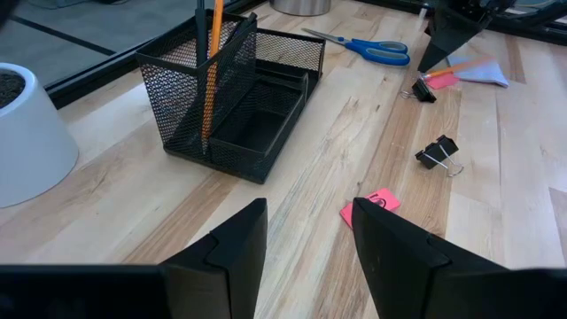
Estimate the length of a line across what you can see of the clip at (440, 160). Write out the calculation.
True size ≈ 3.0 cm
Opposite edges: (430, 168), (457, 149)
Apparent size = √((457 − 430)² + (168 − 149)²) = 33 px
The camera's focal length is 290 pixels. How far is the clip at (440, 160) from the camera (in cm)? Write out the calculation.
Depth = focal length × true size / apparent size = 290 × 3.0 / 33 = 26.4 cm
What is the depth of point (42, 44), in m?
2.130
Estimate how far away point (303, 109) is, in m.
0.340
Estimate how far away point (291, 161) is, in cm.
28.0
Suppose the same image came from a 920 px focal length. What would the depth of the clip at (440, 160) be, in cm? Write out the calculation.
Depth = focal length × true size / apparent size = 920 × 3.0 / 33 = 83.6 cm
